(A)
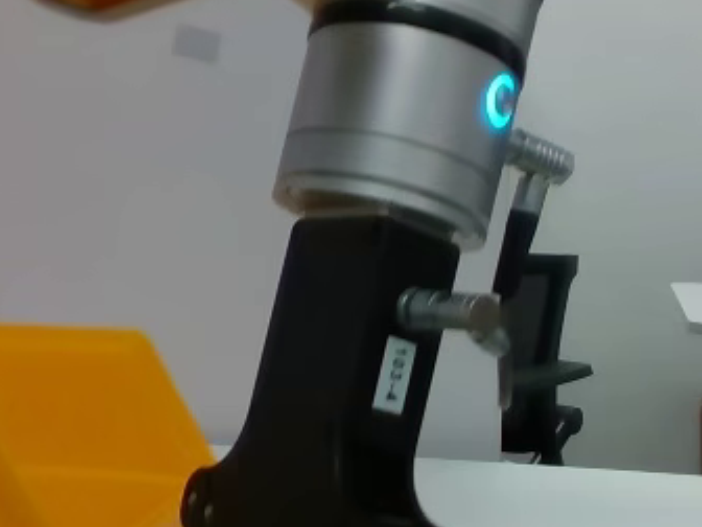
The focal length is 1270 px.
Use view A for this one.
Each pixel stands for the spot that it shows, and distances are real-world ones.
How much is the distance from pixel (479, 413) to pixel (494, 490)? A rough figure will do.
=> Roughly 11 cm in a straight line.
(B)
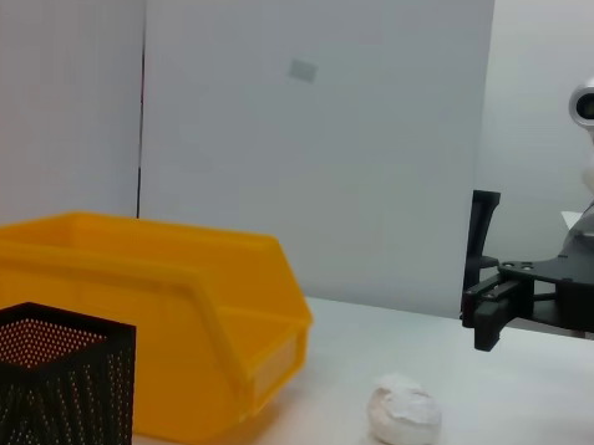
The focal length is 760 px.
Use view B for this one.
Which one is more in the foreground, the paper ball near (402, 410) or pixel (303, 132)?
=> The paper ball near (402, 410) is nearer.
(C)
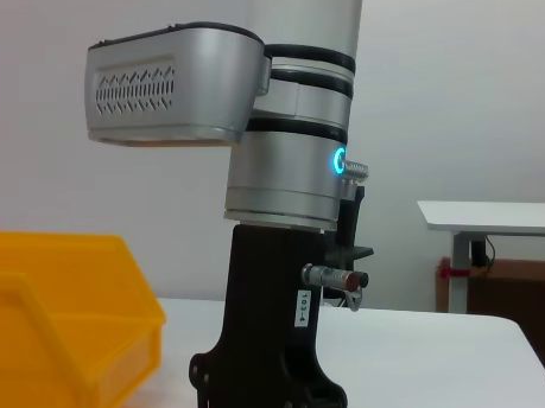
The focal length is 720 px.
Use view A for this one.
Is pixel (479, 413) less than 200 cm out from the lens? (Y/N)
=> Y.
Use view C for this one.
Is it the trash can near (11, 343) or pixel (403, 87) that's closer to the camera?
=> Looks like the trash can near (11, 343).
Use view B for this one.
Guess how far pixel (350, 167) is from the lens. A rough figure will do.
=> 88 cm, roughly.
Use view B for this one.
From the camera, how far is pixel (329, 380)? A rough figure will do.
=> The depth is 62 cm.
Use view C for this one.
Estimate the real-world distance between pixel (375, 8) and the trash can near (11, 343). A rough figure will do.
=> Around 249 cm, point to point.
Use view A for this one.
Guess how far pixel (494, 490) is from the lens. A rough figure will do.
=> The depth is 73 cm.
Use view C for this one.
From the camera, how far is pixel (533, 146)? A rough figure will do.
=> Approximately 269 cm.
